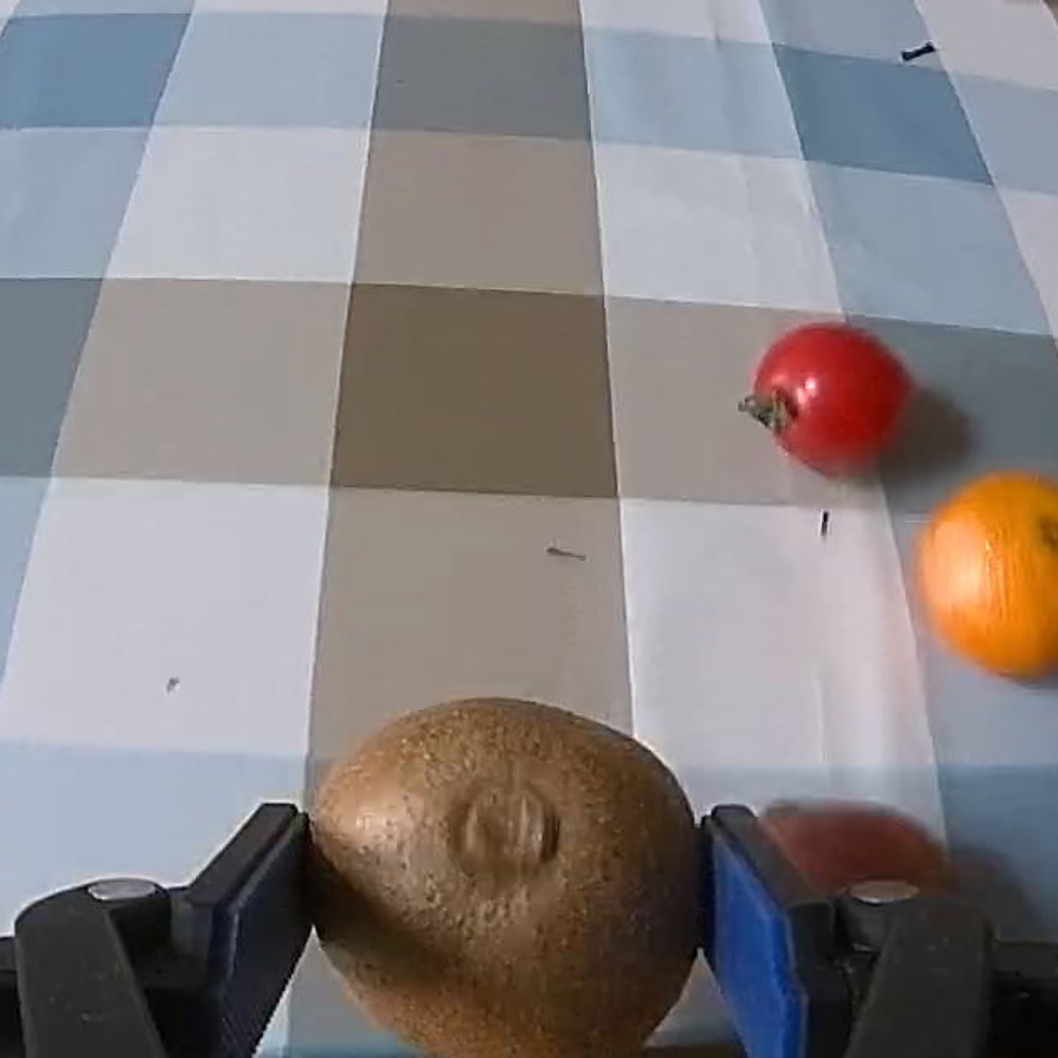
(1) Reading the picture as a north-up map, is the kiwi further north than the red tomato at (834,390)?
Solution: no
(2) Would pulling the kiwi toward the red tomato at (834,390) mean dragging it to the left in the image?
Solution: no
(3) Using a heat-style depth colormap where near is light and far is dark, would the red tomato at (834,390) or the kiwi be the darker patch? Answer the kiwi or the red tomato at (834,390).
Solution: the red tomato
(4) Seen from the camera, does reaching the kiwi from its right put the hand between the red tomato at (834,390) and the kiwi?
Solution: yes
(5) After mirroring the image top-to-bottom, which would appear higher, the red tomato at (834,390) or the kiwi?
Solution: the kiwi
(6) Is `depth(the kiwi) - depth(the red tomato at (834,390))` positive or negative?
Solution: negative
